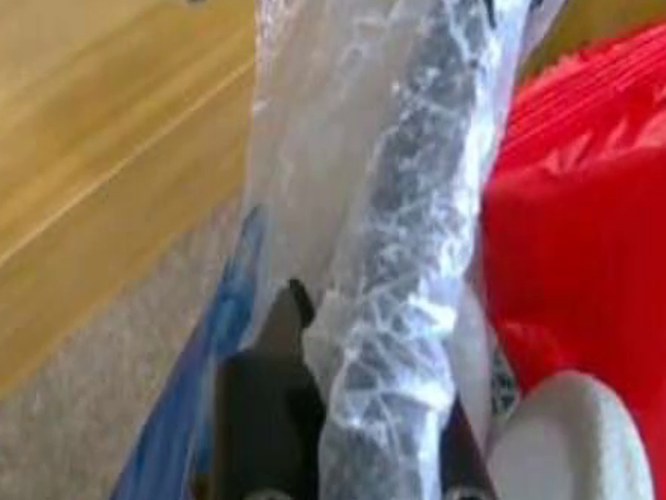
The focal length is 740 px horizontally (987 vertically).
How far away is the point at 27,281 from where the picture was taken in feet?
1.158

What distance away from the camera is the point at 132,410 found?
1.335 ft

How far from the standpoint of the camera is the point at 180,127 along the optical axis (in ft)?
1.328

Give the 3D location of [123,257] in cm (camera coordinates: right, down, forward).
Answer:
(-12.2, 0.3, 41.9)

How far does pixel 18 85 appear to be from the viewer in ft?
1.240

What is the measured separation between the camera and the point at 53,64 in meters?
0.392

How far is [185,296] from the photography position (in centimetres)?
45.2

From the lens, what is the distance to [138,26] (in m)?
0.425

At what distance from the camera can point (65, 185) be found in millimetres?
358

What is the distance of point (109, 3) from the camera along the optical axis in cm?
42.8

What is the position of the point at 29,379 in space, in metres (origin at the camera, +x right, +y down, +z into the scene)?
(-0.171, 0.054, 0.396)
